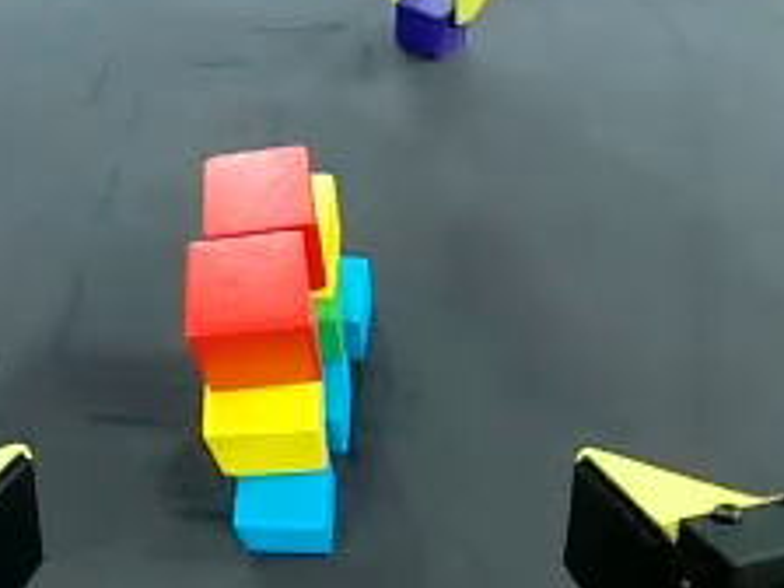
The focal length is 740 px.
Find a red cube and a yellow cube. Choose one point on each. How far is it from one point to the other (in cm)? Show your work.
Red cube: pixel (253, 334), depth ≈ 17.6 cm
Yellow cube: pixel (271, 428), depth ≈ 18.5 cm
Difference across the image ≈ 2.7 cm
Depth difference = 18.5 - 17.6 = 0.9 cm
Distance = √(difference across the image² + depth difference²) = √(2.7² + 0.9²) = 2.8 cm
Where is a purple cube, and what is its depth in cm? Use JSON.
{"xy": [425, 26], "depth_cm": 41.5}
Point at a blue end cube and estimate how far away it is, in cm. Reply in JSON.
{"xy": [285, 516], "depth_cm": 22.3}
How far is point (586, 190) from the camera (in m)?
0.345
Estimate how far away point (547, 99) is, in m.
0.393
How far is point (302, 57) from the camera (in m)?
0.440
